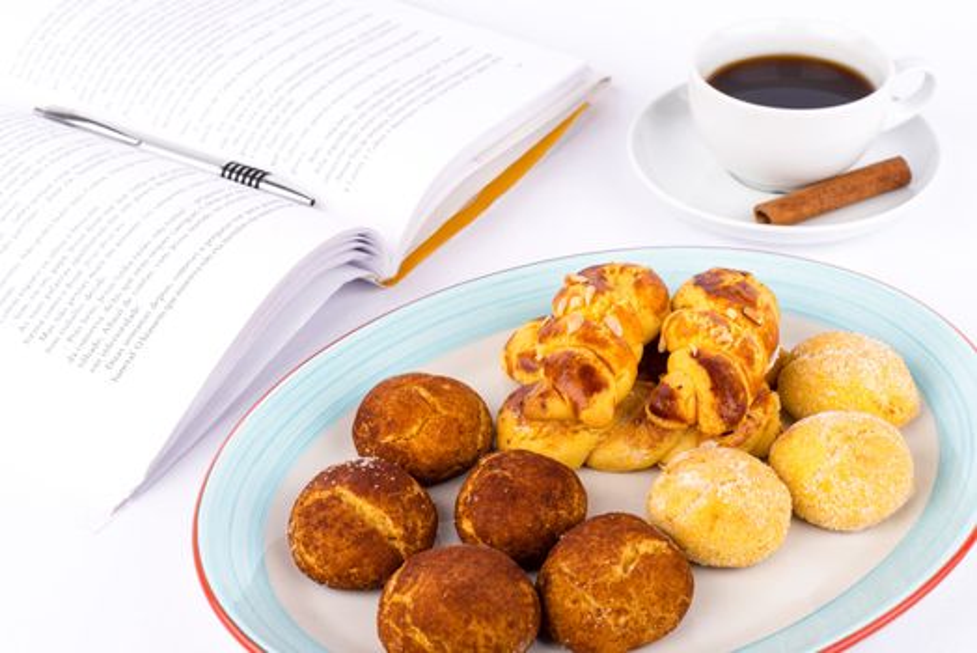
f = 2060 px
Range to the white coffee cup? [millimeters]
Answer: 932mm
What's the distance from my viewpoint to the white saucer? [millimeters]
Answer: 967mm
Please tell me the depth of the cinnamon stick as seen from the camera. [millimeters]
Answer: 947mm
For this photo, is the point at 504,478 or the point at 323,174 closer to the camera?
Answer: the point at 504,478
